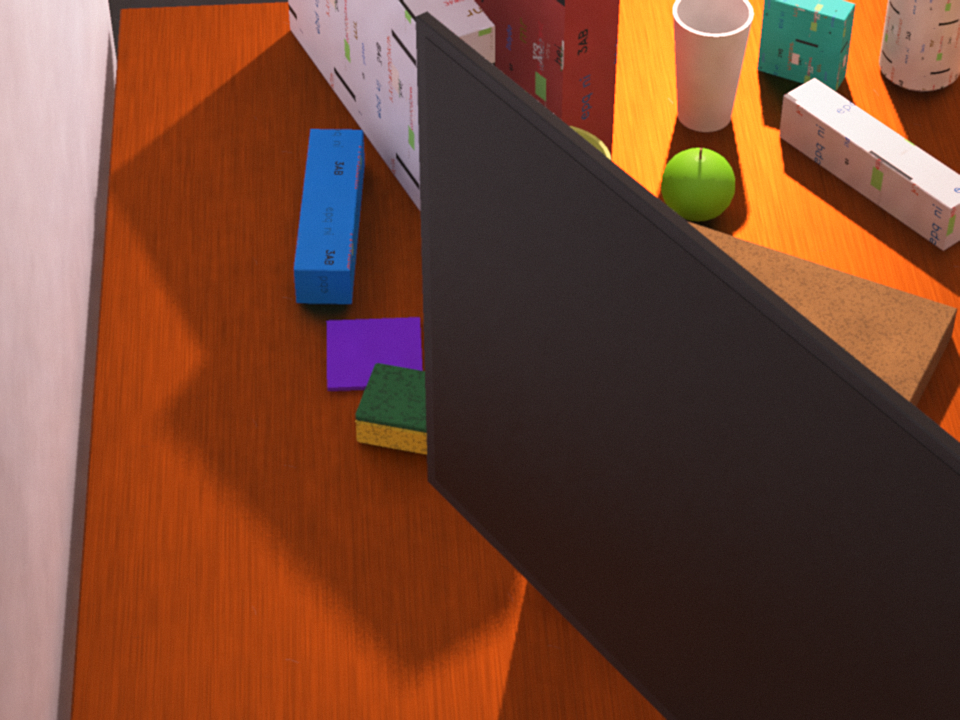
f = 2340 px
The cup @ (709, 59) has a depth from the camera of 193 cm.
The tile @ (369, 349) has a depth from the camera of 181 cm.
The box @ (874, 161) has a depth from the camera of 191 cm.
The point at (60, 119) has a depth from the camera of 176 cm.
The point at (101, 241) has a depth from the camera of 199 cm.
The point at (880, 275) has a depth from the camera of 187 cm.
Measured from the camera, the closer of the point at (296, 571) and the point at (579, 247) is the point at (579, 247).
